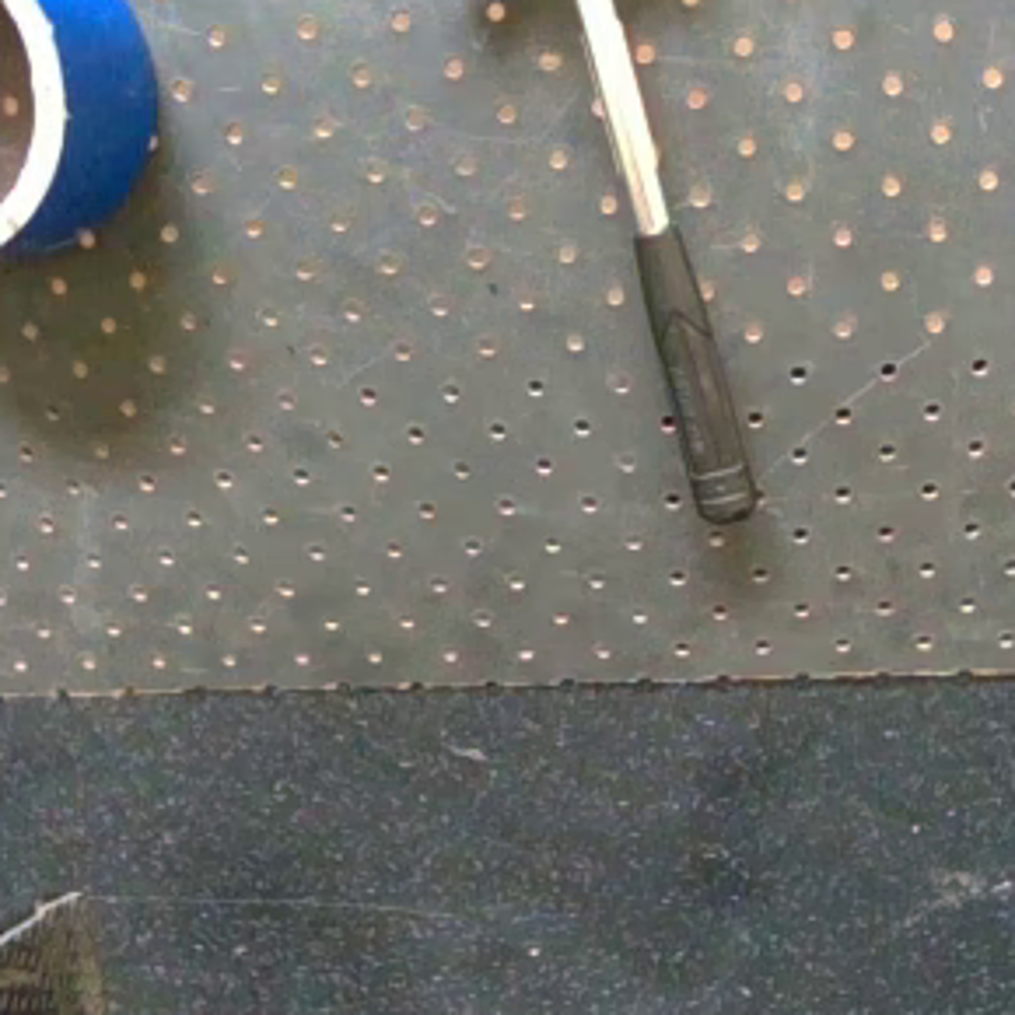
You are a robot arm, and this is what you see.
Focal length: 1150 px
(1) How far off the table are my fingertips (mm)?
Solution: 154 mm.
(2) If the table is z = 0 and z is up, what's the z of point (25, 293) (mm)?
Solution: 140 mm.
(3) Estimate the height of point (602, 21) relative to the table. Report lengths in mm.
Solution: 201 mm.
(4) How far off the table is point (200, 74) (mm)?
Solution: 196 mm.
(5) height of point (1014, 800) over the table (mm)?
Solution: 0 mm.
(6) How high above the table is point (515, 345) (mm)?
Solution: 116 mm.
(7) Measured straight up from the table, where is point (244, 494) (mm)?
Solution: 73 mm.
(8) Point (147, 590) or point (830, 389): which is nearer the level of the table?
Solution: Point (147, 590).
